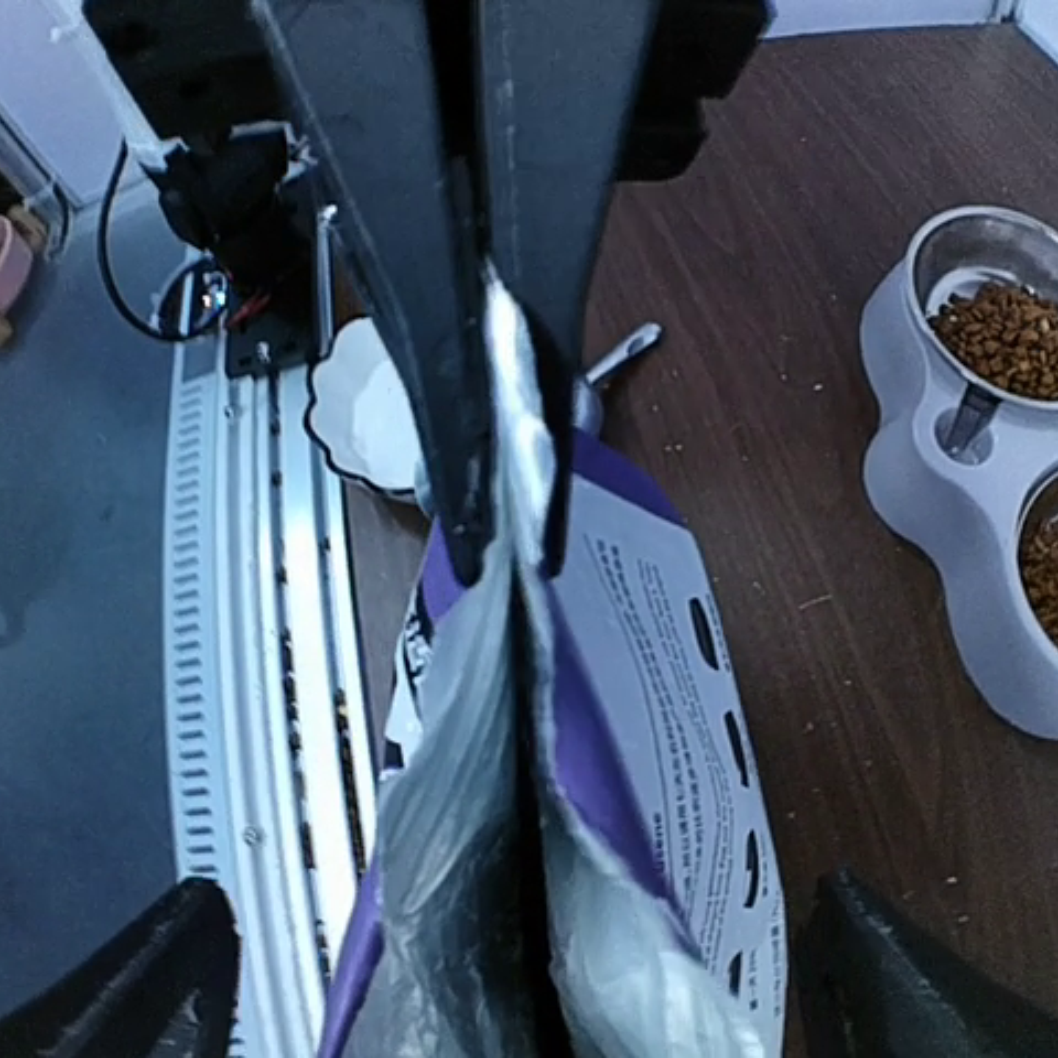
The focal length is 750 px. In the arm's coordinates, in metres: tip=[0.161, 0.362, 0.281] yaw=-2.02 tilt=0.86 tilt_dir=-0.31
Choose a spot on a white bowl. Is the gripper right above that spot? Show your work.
White bowl: at (358, 419)
Where the gripper would land: (516, 924)
Error right in the picture: about -0.134 m
Error up in the picture: about 0.258 m
Picture right, in the arm's axes = (cos(yaw), sin(yaw)) = (cos(-2.02), sin(-2.02)) = (-0.434, -0.901)
Picture up, in the arm's axes = (-sin(yaw), cos(yaw)) = (0.901, -0.434)
Move = error right * picture right + error up * picture up = -0.134 * (-0.434, -0.901) + 0.258 * (0.901, -0.434) = (0.291, 0.009) m
Target = tip + move = (0.161, 0.362) + (0.291, 0.009) = (0.452, 0.371) m
Length of the move = sqrt(0.291^2 + 0.009^2) = 0.291 m
Lined up (within 0.02 m)? 0.291 >= 0.02, so no
